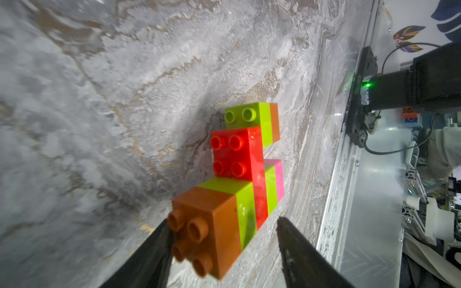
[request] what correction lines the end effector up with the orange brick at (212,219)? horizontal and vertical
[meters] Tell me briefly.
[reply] You'd go 0.007 m left and 0.025 m up.
